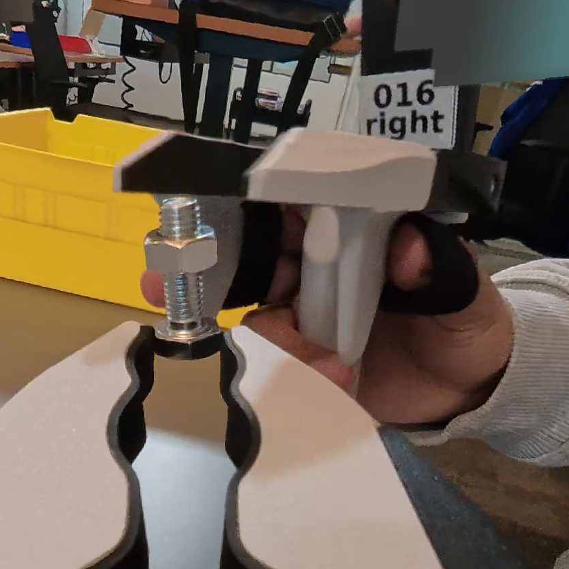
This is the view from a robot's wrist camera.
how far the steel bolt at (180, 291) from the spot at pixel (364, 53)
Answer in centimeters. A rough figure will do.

16 cm or so.

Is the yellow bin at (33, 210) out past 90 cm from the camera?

No

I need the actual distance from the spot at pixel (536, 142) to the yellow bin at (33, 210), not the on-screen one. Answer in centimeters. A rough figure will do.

It comes to 222 cm.

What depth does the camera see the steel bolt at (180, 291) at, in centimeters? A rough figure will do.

Approximately 13 cm.

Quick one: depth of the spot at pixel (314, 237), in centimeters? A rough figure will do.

Its depth is about 18 cm.

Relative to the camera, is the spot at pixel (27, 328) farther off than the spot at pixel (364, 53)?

Yes

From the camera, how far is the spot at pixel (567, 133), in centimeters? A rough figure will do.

234 cm or so.

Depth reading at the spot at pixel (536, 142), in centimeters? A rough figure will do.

It's about 228 cm away.

